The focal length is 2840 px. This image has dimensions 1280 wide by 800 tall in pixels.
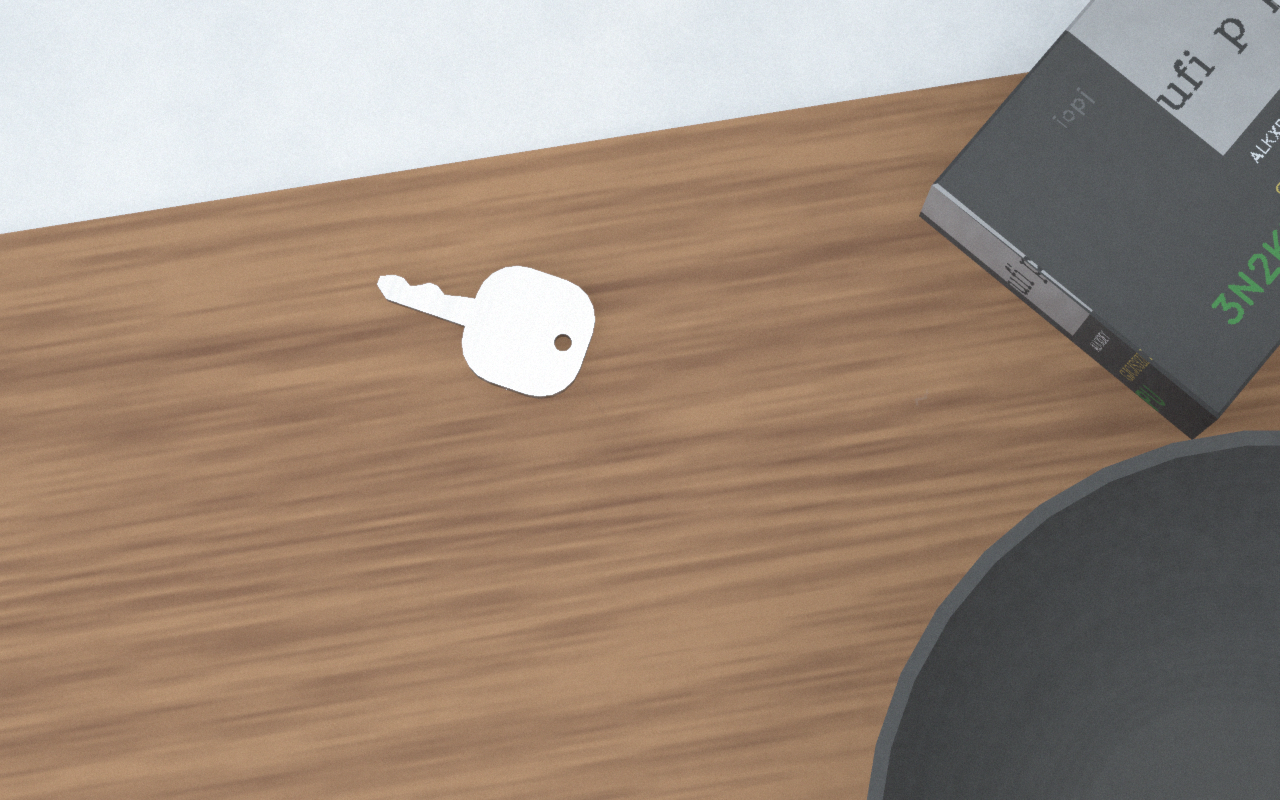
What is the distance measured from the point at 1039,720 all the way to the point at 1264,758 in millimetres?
49

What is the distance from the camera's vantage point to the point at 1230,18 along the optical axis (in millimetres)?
601

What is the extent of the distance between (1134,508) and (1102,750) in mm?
60

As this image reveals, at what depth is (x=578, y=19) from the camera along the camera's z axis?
633 mm

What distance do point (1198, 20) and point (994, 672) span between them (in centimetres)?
14.5

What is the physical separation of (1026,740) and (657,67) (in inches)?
6.63

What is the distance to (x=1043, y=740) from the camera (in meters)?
0.60

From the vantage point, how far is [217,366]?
0.62m

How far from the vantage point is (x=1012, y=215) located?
1.947 ft

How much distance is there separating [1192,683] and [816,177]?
5.36 inches

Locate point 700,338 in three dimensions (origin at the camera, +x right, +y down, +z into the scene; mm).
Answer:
(13, -13, 619)

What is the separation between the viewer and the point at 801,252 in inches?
24.50

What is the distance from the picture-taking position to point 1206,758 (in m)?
0.60

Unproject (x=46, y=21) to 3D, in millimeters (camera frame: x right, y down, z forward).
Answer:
(-132, -84, 633)

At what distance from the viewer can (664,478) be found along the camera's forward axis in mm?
614

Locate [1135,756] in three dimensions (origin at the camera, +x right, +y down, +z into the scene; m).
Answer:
(0.105, 0.075, 0.600)

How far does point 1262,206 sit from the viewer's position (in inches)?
23.39

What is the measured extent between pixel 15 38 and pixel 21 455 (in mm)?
94
